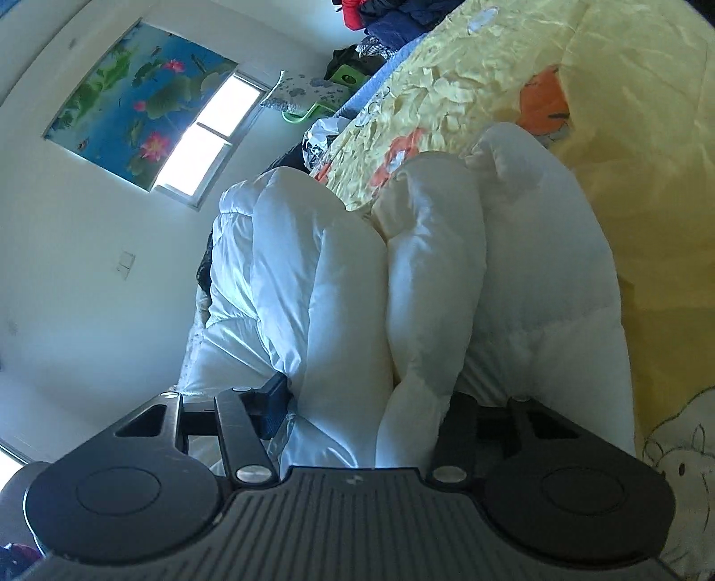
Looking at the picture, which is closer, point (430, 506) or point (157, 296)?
point (430, 506)

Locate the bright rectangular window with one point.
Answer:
[203,134]

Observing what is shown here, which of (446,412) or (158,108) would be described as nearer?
(446,412)

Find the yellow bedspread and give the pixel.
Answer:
(626, 134)

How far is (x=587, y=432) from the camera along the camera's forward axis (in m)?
0.06

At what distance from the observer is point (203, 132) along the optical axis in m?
2.13

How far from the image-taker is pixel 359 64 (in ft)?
6.74

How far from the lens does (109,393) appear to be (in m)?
1.92

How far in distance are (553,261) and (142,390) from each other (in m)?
2.63

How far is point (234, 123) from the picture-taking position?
222.4 cm

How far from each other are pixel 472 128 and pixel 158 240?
236.1 centimetres

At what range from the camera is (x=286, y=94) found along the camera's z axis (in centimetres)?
199.0

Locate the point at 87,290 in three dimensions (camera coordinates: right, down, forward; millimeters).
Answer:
(-1928, -78, 1817)

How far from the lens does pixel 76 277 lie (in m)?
1.77

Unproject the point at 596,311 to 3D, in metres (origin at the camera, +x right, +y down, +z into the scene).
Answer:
(0.070, 0.003, 0.078)

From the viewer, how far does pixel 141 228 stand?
1.97 metres

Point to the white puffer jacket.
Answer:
(340, 286)

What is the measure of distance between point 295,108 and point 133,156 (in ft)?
4.11

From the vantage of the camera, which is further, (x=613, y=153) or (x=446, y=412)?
(x=613, y=153)

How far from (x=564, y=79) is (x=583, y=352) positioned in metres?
0.19
